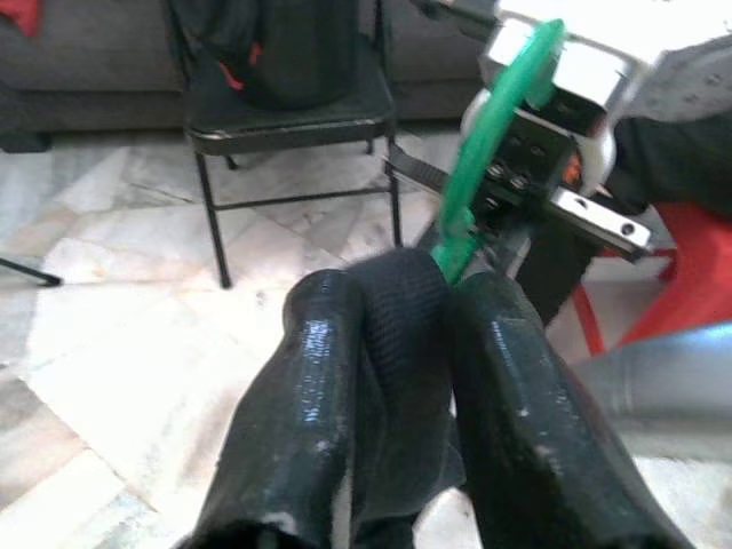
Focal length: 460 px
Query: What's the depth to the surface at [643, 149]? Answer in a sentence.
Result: The surface at [643, 149] is at a depth of 57.6 cm.
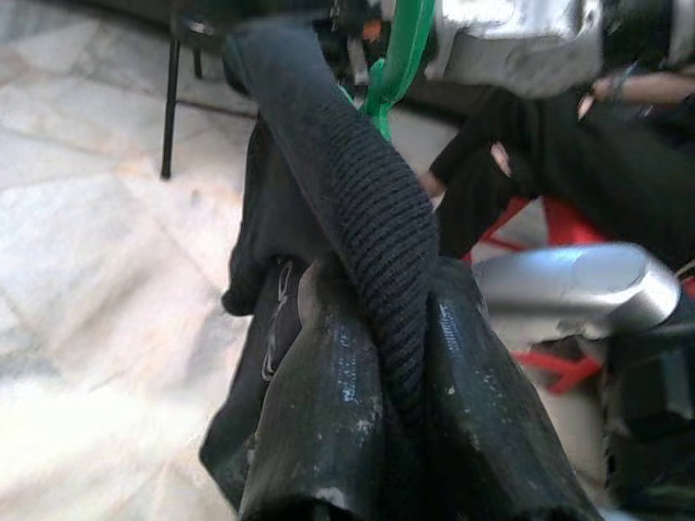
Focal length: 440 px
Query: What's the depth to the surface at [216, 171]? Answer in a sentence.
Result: The surface at [216, 171] is at a depth of 110.5 cm.
